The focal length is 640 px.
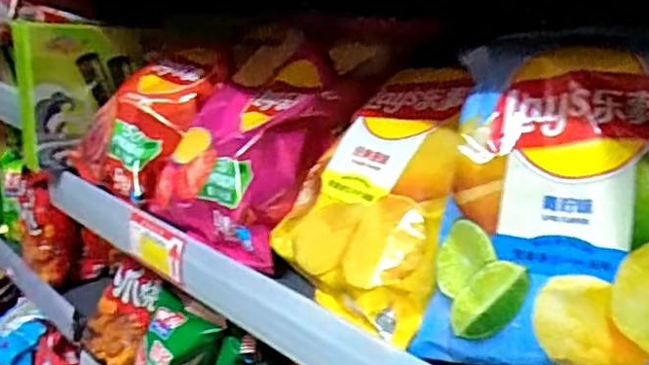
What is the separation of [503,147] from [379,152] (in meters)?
0.107

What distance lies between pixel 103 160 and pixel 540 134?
40.7 centimetres

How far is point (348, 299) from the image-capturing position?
360mm

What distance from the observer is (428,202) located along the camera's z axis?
1.190ft

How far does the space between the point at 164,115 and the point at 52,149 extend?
0.139 meters

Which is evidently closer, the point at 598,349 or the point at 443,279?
the point at 598,349

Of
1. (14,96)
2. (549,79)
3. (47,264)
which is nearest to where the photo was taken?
(549,79)

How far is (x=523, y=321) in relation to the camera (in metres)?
0.293

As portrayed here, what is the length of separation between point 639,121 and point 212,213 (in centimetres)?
29.7

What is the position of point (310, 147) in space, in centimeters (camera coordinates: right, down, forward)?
(-1.0, -2.5, 46.9)

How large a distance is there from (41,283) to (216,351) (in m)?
0.347

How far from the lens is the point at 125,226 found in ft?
1.812

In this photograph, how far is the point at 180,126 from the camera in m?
0.576

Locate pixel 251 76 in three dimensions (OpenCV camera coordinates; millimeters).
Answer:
(-60, -90, 552)

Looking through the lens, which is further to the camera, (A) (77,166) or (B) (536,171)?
(A) (77,166)

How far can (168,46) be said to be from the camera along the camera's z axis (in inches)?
25.15

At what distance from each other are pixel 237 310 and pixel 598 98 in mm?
267

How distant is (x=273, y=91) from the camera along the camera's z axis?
1.745ft

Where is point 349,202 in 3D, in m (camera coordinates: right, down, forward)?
(0.016, 0.013, 0.399)

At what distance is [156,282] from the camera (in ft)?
2.305

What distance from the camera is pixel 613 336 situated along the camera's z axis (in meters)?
0.274

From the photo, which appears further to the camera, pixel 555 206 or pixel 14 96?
pixel 14 96

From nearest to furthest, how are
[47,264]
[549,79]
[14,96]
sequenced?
[549,79] < [14,96] < [47,264]
